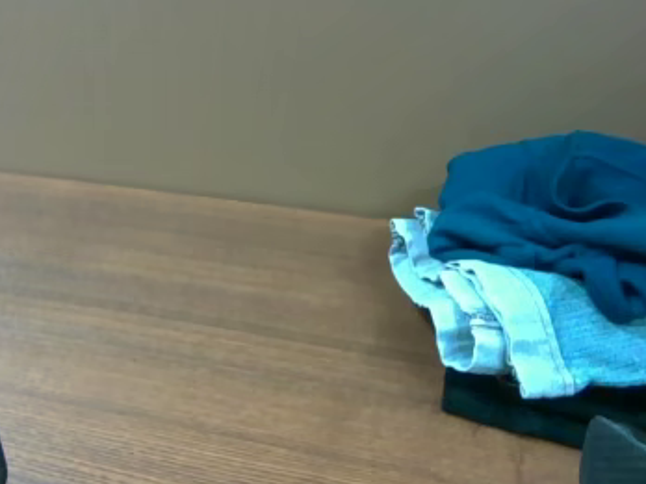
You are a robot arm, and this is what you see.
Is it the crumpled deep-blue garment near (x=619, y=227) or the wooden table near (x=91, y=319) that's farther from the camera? the wooden table
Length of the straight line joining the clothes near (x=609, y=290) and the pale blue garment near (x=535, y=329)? about 5.1cm
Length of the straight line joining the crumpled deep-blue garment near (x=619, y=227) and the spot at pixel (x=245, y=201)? about 38.2cm
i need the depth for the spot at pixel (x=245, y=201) about 64.9cm
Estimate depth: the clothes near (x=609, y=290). about 36.5cm
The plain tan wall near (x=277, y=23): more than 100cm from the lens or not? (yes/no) no
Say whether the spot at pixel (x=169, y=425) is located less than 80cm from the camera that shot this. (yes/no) yes
